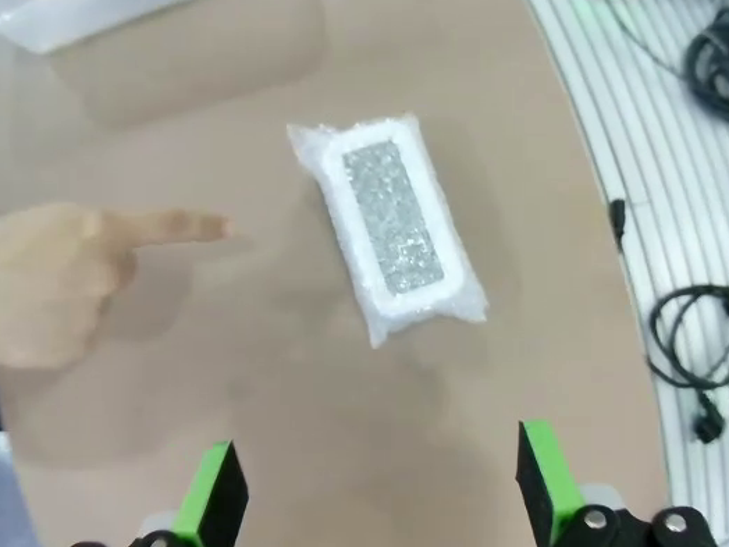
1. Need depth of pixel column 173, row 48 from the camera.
~43 cm
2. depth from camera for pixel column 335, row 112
~42 cm
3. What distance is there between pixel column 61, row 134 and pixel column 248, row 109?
~19 cm
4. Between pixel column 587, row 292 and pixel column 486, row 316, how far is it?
~9 cm
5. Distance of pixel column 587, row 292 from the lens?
~40 cm
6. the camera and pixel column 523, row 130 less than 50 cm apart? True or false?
true
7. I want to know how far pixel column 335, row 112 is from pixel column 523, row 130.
~16 cm
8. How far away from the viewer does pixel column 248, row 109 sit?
~42 cm
